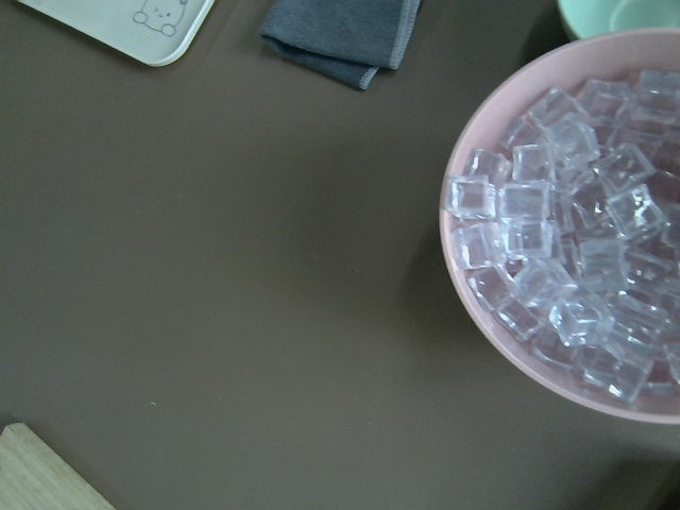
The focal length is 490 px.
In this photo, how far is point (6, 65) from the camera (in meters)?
0.549

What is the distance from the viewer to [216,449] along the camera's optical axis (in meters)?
0.395

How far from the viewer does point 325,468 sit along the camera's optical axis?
367 mm

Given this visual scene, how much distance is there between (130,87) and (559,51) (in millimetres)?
400

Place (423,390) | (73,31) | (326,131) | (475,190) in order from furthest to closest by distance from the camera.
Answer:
(73,31), (326,131), (423,390), (475,190)

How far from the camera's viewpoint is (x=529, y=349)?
10.75 inches

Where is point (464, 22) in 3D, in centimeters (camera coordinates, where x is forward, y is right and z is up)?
(39.5, 9.9, 18.5)

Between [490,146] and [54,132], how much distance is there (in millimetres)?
448

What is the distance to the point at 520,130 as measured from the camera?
28.9cm

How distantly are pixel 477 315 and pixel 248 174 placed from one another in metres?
0.252

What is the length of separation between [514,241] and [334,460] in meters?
0.210

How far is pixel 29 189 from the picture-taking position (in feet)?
1.657

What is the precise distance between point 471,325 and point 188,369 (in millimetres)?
236

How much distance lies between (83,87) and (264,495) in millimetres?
433

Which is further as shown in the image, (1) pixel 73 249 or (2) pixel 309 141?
(1) pixel 73 249

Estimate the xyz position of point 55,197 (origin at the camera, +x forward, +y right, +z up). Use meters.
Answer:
(0.493, -0.287, 0.057)

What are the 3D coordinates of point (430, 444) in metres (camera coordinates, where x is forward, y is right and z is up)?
(0.348, 0.063, -0.135)

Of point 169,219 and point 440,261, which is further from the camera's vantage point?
point 169,219

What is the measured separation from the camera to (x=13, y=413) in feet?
1.514

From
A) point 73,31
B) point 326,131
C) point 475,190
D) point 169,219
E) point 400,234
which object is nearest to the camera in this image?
point 475,190

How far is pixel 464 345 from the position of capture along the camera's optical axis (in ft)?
1.156

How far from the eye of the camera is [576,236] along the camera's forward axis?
28.6cm

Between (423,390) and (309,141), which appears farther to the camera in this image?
(309,141)
